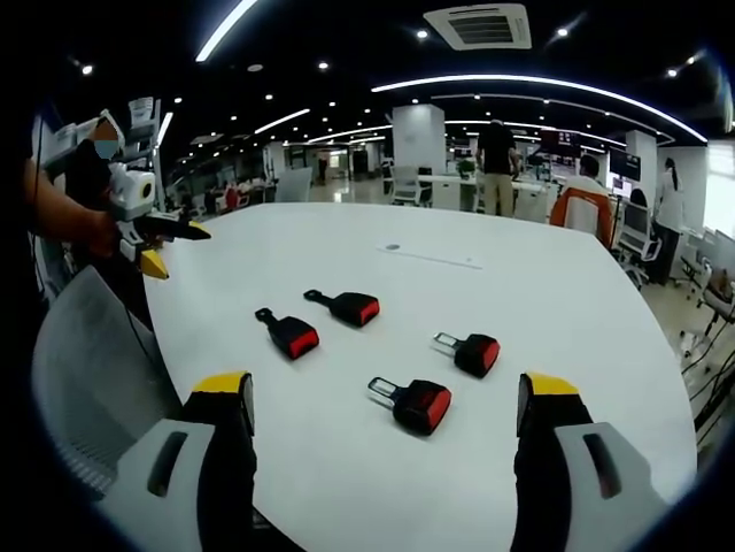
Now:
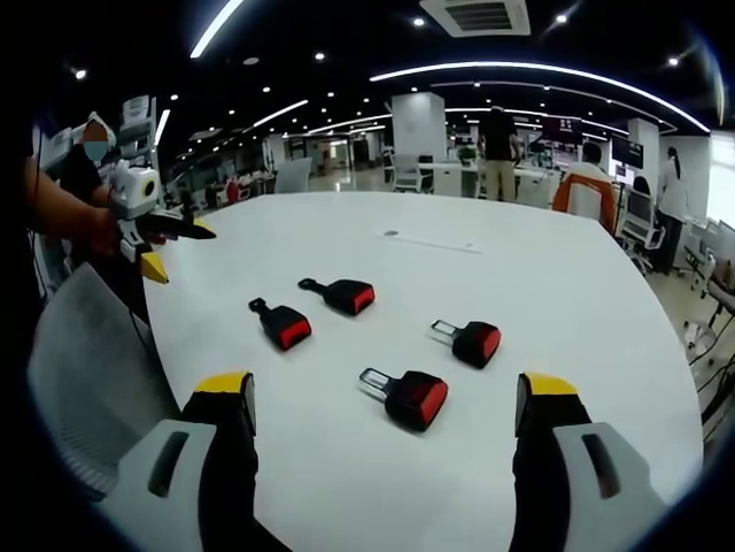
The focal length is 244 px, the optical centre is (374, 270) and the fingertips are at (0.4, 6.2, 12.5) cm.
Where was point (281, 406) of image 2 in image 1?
[289, 412]
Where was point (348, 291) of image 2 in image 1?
[354, 303]
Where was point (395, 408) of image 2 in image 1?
[402, 414]
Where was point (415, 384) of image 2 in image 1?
[421, 392]
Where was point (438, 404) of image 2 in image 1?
[442, 410]
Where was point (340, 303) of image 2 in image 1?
[346, 314]
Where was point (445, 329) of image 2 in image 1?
[447, 341]
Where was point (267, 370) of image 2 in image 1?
[274, 378]
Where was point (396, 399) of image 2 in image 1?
[404, 406]
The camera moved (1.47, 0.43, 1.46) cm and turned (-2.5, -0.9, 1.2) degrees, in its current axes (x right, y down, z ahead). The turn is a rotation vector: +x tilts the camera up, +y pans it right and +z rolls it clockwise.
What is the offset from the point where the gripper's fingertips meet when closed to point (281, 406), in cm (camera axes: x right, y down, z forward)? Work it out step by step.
Match in image 1: (289, 412)
Lens distortion: too large to triangulate
Estimated depth ~ 21.4 cm
Right of the camera ~ -9.8 cm
Down from the camera ~ 14.3 cm
From the fingertips = (right, down, depth) - fingertips = (-9.8, 14.3, 21.4) - (0.4, 6.2, 12.5) = (-10.2, 8.1, 8.9) cm
Between the fingers? no
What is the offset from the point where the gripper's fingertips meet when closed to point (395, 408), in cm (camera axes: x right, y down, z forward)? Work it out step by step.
Match in image 1: (402, 414)
Lens distortion: too large to triangulate
Estimated depth ~ 19.4 cm
Right of the camera ~ 1.9 cm
Down from the camera ~ 12.5 cm
From the fingertips = (right, down, depth) - fingertips = (1.9, 12.5, 19.4) - (0.4, 6.2, 12.5) = (1.5, 6.3, 6.9) cm
Between the fingers? no
